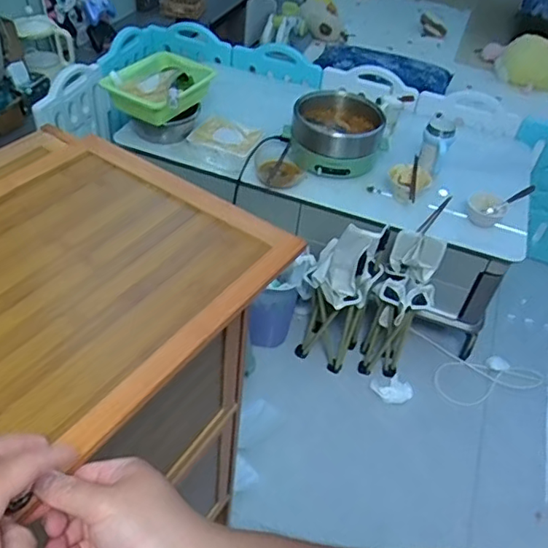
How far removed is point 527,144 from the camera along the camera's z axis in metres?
1.810

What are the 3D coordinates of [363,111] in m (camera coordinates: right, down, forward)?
(0.272, -0.493, 1.640)

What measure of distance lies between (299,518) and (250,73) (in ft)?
4.977

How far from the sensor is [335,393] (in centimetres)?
164.7

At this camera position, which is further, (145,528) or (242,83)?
(242,83)

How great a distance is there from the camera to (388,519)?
56.05 inches

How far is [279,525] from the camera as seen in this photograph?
1405 millimetres

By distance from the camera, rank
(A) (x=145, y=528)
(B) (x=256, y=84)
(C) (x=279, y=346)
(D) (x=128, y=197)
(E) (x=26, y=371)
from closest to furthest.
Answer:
(A) (x=145, y=528) → (E) (x=26, y=371) → (D) (x=128, y=197) → (C) (x=279, y=346) → (B) (x=256, y=84)

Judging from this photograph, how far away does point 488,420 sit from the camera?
1644mm

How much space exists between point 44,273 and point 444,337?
1.522m

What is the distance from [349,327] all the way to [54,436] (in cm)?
139.3

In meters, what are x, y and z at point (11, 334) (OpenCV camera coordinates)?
(-0.213, 0.049, 0.439)

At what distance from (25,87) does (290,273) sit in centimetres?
106.8

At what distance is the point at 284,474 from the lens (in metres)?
1.466

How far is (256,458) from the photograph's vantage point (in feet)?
4.812

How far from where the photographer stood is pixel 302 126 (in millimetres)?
1558

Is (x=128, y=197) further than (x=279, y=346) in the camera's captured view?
No

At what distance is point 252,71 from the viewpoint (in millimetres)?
2005

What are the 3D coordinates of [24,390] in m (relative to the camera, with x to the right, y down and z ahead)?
(-0.186, 0.087, 0.405)

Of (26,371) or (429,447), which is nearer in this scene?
(26,371)

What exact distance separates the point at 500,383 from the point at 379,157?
820 millimetres

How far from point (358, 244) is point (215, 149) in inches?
20.85

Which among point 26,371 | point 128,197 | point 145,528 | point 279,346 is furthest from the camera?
point 279,346
